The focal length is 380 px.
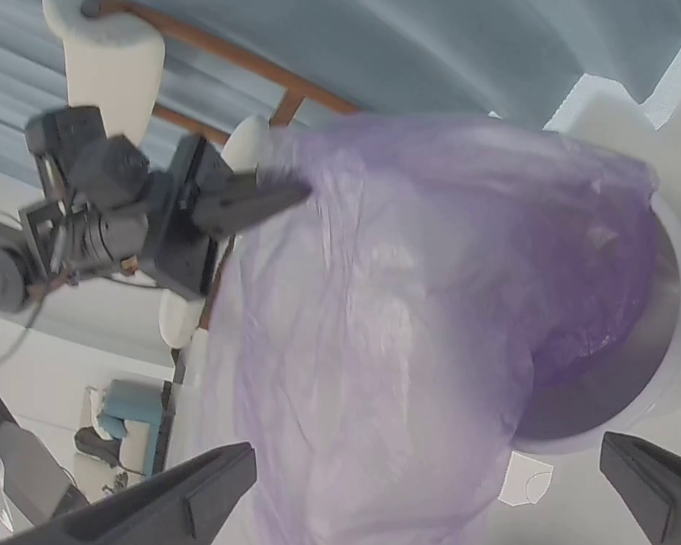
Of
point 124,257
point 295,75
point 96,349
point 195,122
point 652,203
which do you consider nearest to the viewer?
point 652,203

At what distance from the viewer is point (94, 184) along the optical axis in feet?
0.670

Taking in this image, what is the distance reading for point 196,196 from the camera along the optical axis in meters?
0.234

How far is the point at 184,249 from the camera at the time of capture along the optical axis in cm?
22.8

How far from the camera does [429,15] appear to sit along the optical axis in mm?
435

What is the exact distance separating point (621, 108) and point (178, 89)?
85.9 centimetres

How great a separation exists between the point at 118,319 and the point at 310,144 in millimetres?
3793

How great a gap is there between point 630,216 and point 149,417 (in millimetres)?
3680

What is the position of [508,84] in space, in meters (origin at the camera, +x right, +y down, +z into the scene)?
(0.246, -0.291, 0.506)

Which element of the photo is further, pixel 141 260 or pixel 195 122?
pixel 195 122

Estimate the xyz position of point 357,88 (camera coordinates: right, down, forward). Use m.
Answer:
(0.019, -0.305, 0.601)

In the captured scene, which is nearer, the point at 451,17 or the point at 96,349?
the point at 451,17

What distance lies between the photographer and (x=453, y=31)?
0.451 metres

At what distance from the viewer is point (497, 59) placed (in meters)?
0.479

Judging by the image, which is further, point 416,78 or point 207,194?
point 416,78

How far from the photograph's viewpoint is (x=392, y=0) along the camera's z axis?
419mm

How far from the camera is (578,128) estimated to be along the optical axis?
1.691 ft

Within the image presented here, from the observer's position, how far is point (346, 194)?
0.686 ft

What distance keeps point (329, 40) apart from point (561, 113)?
0.401 meters

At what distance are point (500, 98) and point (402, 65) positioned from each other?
173 millimetres

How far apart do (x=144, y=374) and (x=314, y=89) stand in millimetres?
3563

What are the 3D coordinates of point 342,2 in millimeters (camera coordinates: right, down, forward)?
(-14, -406, 510)

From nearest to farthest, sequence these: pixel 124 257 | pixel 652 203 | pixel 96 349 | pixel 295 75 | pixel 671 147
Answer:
pixel 652 203, pixel 124 257, pixel 671 147, pixel 295 75, pixel 96 349
